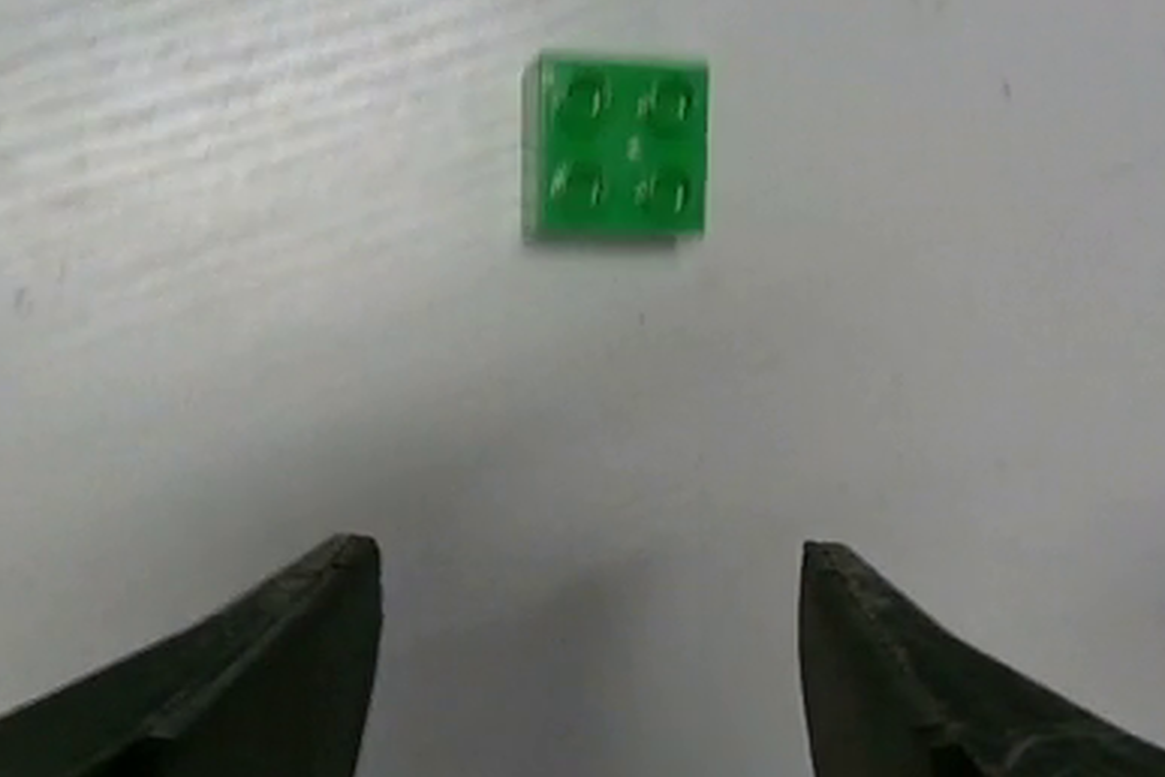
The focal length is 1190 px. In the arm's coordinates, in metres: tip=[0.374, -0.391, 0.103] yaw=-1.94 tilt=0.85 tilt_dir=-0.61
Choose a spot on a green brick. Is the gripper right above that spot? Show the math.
Green brick: pixel (612, 127)
Going straight down, the gripper lands at: (488, 487)
Gap right in the image ≈ 0.019 m
Gap up in the image ≈ 0.066 m
Image right, in the arm's axes = (cos(yaw), sin(yaw)) = (cos(-1.94), sin(-1.94)) = (-0.361, -0.933)
Image up, in the arm's axes = (-sin(yaw), cos(yaw)) = (0.933, -0.361)
Move = gap right · image right + gap up · image up = 0.019 · (-0.361, -0.933) + 0.066 · (0.933, -0.361) = (0.055, -0.042) m
New position = tip + move = (0.374, -0.391) + (0.055, -0.042) = (0.429, -0.433) m
Length of the move = √(0.055² + (-0.042)²) = 0.069 m
Lined up (within 0.02 m)? 0.069 ≥ 0.02, so no
